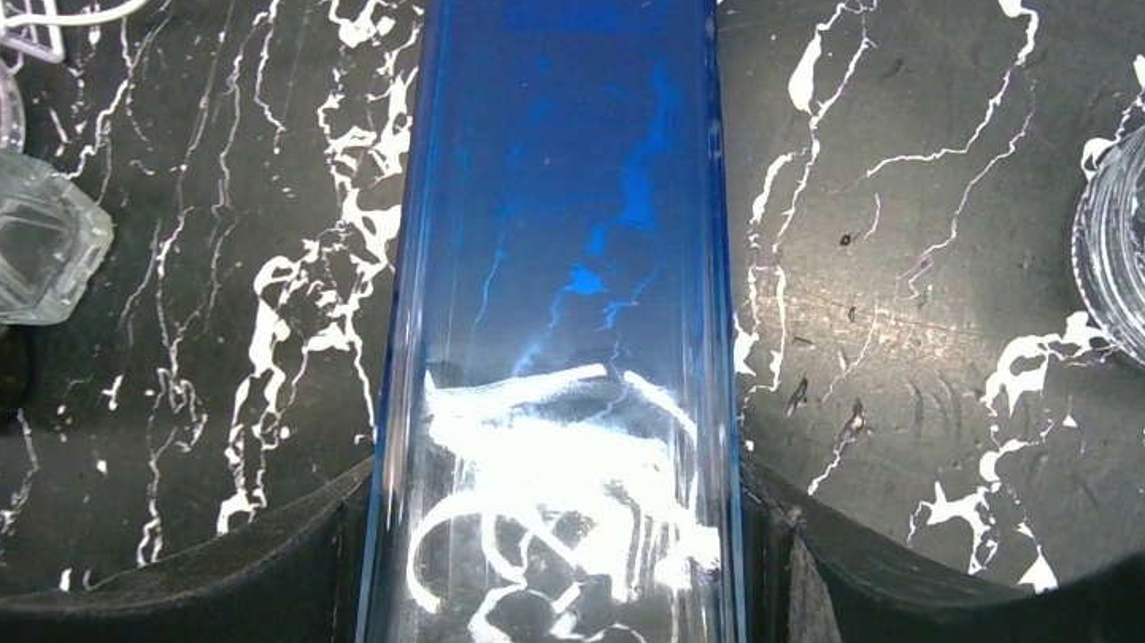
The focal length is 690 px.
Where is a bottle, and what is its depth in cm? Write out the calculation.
Pixel: (21, 231)
Edge pixels: (21, 156), (21, 323)
Apparent size = 323 − 156 = 167 px
True size ≈ 7.2 cm
Distance = focal length × true size ÷ apparent size = 690 × 7.2 ÷ 167 = 29.7 cm
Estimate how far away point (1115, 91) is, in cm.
22.3
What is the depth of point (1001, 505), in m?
0.230
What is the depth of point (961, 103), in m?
0.233
